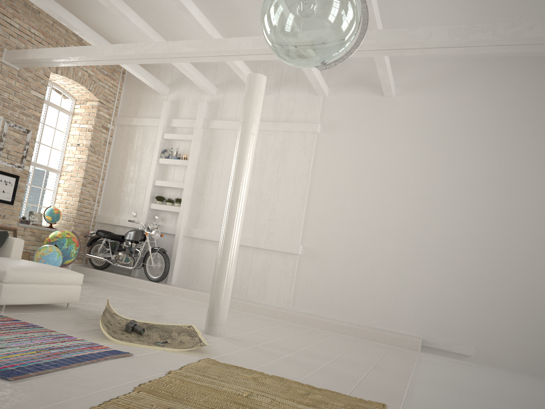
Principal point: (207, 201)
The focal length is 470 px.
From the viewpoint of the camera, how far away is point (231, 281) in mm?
5447

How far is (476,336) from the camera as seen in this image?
7106 mm

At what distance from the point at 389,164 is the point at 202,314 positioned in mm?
4047

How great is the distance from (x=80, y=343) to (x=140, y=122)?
713 cm

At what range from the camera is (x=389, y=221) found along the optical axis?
7905 millimetres

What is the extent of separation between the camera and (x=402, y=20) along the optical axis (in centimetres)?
705

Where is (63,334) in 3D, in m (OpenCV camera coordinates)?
(-1.25, 1.15, 4.12)

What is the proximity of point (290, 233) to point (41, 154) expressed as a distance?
5.32 m

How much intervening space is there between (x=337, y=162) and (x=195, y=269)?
3352 mm

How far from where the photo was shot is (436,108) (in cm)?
790

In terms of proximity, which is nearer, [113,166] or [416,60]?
[416,60]

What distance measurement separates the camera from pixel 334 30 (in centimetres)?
222

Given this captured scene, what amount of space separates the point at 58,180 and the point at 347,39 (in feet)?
29.1

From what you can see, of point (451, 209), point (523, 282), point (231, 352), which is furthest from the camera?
point (451, 209)

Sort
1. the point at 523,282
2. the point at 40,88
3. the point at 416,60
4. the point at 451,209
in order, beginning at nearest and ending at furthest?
the point at 523,282 < the point at 451,209 < the point at 416,60 < the point at 40,88

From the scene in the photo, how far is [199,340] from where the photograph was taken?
15.4ft

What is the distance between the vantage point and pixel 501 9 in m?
6.38

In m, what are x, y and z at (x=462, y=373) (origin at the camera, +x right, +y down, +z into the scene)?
(3.17, 2.13, 5.88)

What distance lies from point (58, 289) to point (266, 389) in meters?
2.75

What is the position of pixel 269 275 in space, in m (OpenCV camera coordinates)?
(1.14, 1.33, 8.63)

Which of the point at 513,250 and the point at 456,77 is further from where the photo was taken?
the point at 456,77

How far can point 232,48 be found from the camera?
19.8 ft

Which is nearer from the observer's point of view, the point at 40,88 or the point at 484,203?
the point at 484,203
